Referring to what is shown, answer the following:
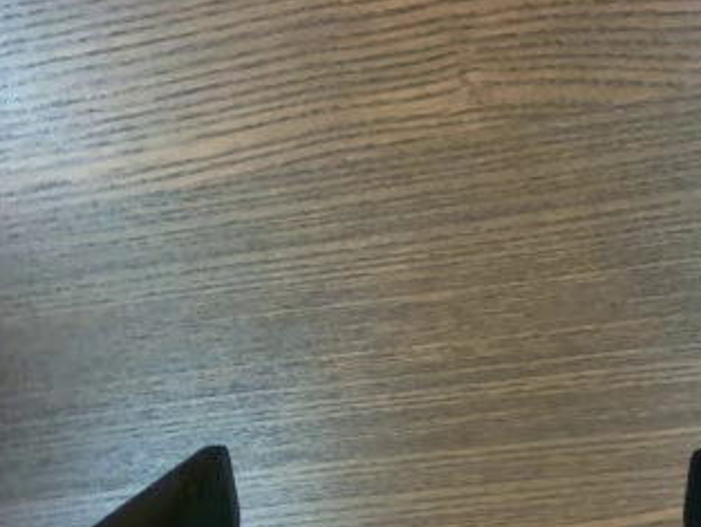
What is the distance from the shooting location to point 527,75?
0.560 feet

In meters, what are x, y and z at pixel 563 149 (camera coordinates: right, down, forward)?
(0.053, -0.029, 0.175)

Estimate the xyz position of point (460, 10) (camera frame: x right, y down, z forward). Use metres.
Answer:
(0.026, -0.060, 0.168)

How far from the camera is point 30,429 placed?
223 mm

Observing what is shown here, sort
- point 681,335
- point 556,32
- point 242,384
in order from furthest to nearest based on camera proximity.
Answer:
point 242,384, point 681,335, point 556,32

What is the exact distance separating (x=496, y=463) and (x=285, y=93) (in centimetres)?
11.7

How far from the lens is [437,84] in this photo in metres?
0.175

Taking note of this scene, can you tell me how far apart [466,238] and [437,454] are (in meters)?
0.064

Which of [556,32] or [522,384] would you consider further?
[522,384]

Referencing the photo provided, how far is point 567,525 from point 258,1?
167 millimetres

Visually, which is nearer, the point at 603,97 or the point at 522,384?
the point at 603,97

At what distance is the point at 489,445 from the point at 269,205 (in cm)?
9.0

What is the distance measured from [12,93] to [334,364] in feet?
0.345

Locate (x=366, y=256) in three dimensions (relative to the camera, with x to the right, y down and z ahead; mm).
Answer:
(5, -2, 192)

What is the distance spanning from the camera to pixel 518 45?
16.9cm

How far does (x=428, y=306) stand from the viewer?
0.194 meters

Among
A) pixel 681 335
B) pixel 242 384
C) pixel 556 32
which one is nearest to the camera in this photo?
pixel 556 32

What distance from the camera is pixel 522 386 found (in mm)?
198

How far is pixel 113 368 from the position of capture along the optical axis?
213 millimetres

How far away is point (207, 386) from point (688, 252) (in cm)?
13.5

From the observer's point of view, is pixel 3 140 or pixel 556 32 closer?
pixel 556 32

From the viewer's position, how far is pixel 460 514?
21.4 cm

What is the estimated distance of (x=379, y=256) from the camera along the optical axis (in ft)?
0.629
